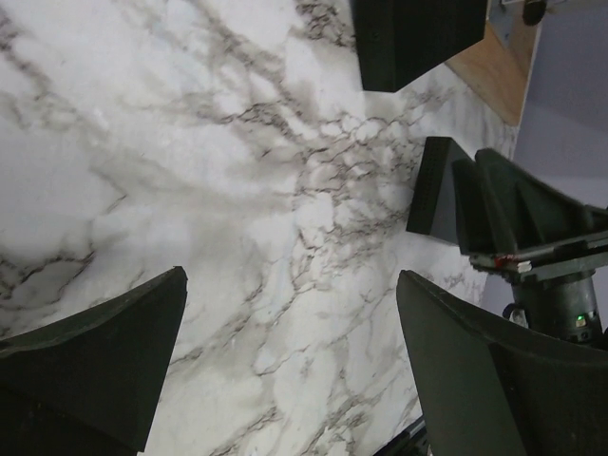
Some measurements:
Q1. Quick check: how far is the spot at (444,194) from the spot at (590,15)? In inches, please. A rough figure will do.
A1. About 23 in.

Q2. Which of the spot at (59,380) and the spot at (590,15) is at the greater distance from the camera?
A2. The spot at (590,15).

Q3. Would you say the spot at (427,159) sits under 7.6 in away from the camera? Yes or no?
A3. No.

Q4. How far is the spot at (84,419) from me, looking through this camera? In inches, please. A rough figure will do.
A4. About 3 in.

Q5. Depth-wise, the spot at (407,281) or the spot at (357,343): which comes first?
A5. The spot at (407,281).

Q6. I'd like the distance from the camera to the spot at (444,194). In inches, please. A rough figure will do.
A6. About 15 in.

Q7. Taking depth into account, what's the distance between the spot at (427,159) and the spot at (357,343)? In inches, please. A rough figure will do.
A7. About 8 in.

